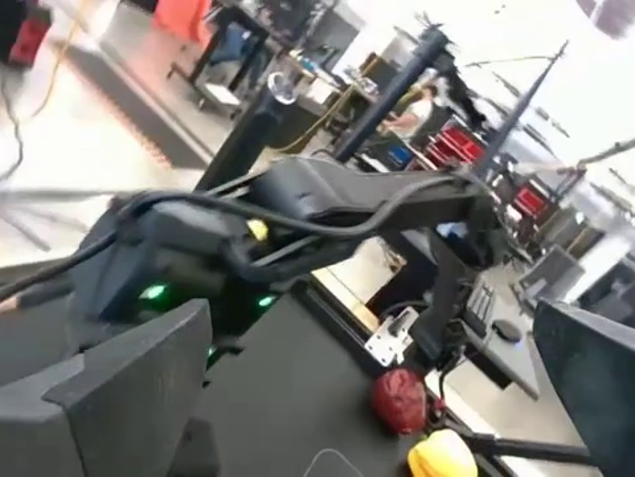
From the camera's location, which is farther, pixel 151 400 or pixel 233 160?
pixel 233 160

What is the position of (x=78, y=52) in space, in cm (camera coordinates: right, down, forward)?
(-186.6, -145.4, 342.4)

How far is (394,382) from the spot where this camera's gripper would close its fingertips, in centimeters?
54.2

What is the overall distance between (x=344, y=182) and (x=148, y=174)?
2587 mm

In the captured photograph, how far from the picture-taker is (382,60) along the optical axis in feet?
15.23

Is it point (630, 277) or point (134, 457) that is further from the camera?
point (630, 277)

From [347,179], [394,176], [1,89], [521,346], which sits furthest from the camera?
[1,89]

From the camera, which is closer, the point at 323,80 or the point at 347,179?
the point at 347,179

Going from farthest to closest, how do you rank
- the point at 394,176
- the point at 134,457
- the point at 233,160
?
the point at 233,160 > the point at 394,176 > the point at 134,457

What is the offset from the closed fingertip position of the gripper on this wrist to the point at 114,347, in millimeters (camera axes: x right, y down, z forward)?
(-52, -1, -30)

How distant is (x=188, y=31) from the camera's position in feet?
16.63

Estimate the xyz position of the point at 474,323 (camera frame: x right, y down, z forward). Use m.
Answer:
(0.394, 0.214, 1.056)

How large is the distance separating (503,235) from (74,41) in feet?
13.44

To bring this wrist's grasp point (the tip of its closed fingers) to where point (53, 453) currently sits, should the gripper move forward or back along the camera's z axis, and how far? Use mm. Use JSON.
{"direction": "back", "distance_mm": 52}

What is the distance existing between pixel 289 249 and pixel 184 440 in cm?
14.9

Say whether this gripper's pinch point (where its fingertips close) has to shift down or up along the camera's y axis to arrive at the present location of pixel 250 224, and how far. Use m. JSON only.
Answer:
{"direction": "up", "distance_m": 0.029}

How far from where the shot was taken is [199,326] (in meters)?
0.10

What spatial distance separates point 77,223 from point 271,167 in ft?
6.23

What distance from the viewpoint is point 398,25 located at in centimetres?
449.7

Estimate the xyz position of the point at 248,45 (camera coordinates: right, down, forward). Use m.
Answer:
(-0.717, -1.992, 4.474)

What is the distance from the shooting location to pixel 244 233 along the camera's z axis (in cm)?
27.0

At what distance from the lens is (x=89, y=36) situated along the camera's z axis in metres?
3.84

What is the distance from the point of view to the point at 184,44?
5217 mm

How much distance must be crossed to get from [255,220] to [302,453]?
332 mm

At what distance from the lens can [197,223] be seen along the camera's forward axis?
0.24 metres

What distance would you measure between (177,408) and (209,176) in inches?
64.80

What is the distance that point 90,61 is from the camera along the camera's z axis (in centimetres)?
343.2
